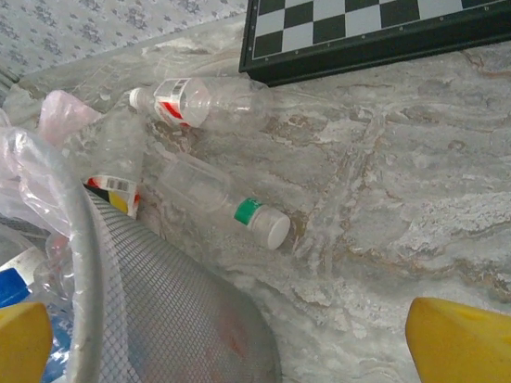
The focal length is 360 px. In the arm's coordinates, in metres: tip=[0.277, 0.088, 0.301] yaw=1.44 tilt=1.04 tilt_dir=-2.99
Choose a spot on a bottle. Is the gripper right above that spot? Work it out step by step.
Bottle: at (190, 181)
Where the gripper would land: (367, 368)
Offset right in the image ≈ -0.164 m
Offset up in the image ≈ 0.214 m
Image right, in the arm's axes = (cos(yaw), sin(yaw)) = (cos(1.44), sin(1.44)) = (0.130, 0.991)
Image up, in the arm's axes = (-sin(yaw), cos(yaw)) = (-0.991, 0.130)
Move = offset right × image right + offset up × image up = -0.164 × (0.130, 0.991) + 0.214 × (-0.991, 0.130) = (-0.233, -0.135) m
Goal = tip + move = (0.277, 0.088) + (-0.233, -0.135) = (0.044, -0.047) m
Length of the move = √((-0.233)² + (-0.135)²) = 0.269 m
Lined up (within 0.02 m)? 0.269 ≥ 0.02, so no
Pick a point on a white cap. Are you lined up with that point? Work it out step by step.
White cap: at (271, 224)
Where the gripper would land: (367, 368)
Offset right in the image ≈ -0.061 m
Offset up in the image ≈ 0.129 m
Image right, in the arm's axes = (cos(yaw), sin(yaw)) = (cos(1.44), sin(1.44)) = (0.130, 0.991)
Image up, in the arm's axes = (-sin(yaw), cos(yaw)) = (-0.991, 0.130)
Move = offset right × image right + offset up × image up = -0.061 × (0.130, 0.991) + 0.129 × (-0.991, 0.130) = (-0.136, -0.044) m
Goal = tip + move = (0.277, 0.088) + (-0.136, -0.044) = (0.141, 0.044) m
Length of the move = √((-0.136)² + (-0.044)²) = 0.143 m
Lined up (within 0.02 m)? 0.143 ≥ 0.02, so no
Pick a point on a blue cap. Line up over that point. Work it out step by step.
Blue cap: at (3, 289)
Where the gripper would land: (367, 368)
Offset right in the image ≈ -0.134 m
Offset up in the image ≈ 0.028 m
Image right, in the arm's axes = (cos(yaw), sin(yaw)) = (cos(1.44), sin(1.44)) = (0.130, 0.991)
Image up, in the arm's axes = (-sin(yaw), cos(yaw)) = (-0.991, 0.130)
Move = offset right × image right + offset up × image up = -0.134 × (0.130, 0.991) + 0.028 × (-0.991, 0.130) = (-0.045, -0.129) m
Goal = tip + move = (0.277, 0.088) + (-0.045, -0.129) = (0.232, -0.041) m
Length of the move = √((-0.045)² + (-0.129)²) = 0.137 m
Lined up to begin with (within 0.02 m)? 0.137 ≥ 0.02, so no
